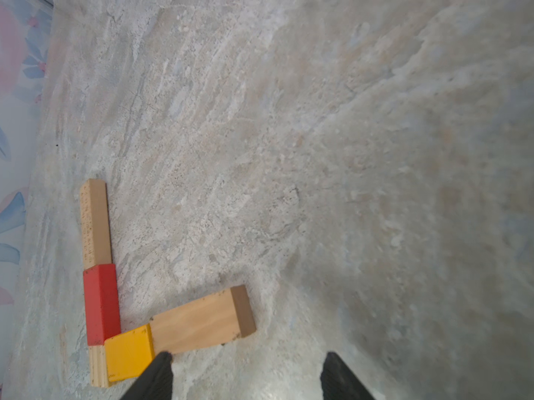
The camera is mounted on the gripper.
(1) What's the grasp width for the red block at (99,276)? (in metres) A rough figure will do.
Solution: 0.03 metres
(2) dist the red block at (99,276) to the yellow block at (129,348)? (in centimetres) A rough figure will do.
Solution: 7 centimetres
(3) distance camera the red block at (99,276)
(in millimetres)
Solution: 209 millimetres
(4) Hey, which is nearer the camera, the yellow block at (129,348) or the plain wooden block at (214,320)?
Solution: The plain wooden block
